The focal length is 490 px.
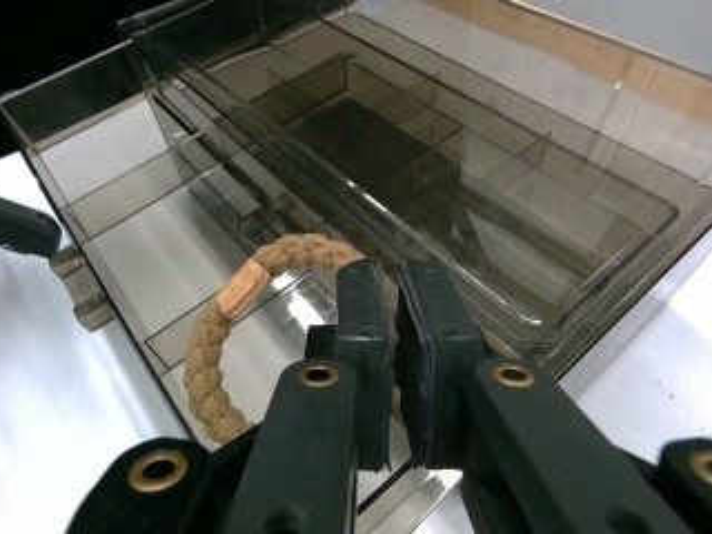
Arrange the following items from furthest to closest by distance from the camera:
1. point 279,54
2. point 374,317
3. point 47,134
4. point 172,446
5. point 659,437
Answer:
point 279,54 → point 47,134 → point 659,437 → point 374,317 → point 172,446

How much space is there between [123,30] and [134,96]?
1.23 inches

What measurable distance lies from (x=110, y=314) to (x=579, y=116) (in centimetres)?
19.7

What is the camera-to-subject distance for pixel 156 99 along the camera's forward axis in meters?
0.243

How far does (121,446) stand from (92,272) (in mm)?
100

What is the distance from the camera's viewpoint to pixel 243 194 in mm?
208

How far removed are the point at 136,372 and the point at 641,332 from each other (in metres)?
0.234

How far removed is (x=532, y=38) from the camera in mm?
204

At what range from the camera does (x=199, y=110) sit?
7.75 inches

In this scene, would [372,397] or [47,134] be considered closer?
[372,397]

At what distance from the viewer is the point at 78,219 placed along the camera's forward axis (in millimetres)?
172

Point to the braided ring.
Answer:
(212, 343)

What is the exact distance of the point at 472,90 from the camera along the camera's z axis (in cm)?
23.6

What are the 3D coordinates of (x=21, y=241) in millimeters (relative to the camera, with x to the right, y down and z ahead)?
(-160, -12, 227)

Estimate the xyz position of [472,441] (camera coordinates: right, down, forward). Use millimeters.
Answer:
(18, 26, 73)

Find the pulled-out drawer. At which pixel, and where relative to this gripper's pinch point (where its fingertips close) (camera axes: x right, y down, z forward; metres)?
(130,250), offset (-0.137, -0.016, 0.164)

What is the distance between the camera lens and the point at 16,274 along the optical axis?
27.1 centimetres

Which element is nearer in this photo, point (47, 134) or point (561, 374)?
point (561, 374)

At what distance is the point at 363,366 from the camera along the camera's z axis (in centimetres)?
7.8
